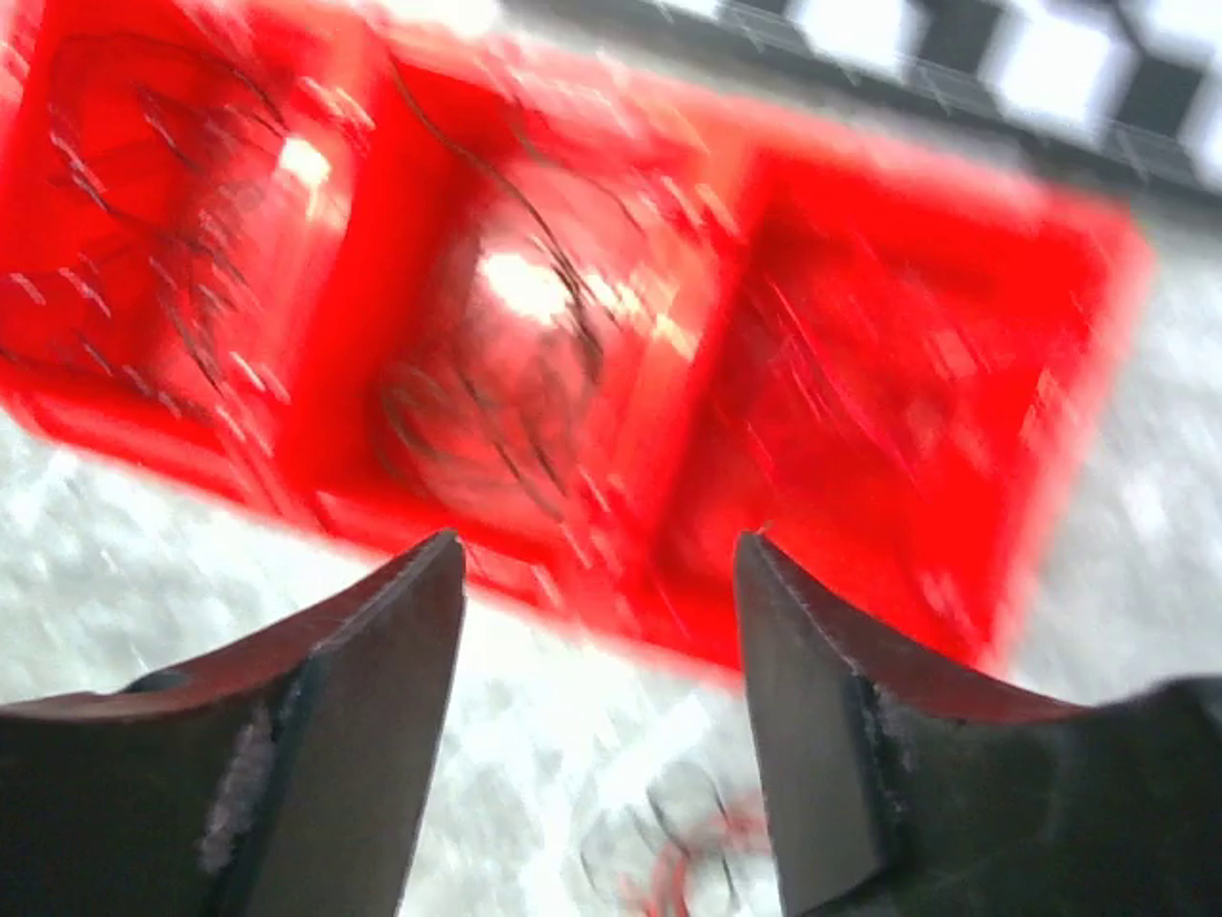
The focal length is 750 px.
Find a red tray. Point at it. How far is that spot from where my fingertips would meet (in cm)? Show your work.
Where the fingertips would meet: pixel (598, 548), depth ~ 14.9 cm
Red tray: pixel (592, 316), depth ~ 29.8 cm
Forward = object depth - fingertip depth = 29.8 - 14.9 = 14.9 cm
Right of the fingertips ~ -0.8 cm
Down from the fingertips ~ -7.3 cm
Total distance = sqrt(forward**2 + right**2 + down**2) = sqrt(14.9**2 + (-0.8)**2 + (-7.3)**2) = 16.6 cm
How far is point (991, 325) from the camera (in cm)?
26.7
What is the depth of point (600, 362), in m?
0.298
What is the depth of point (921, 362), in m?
0.280
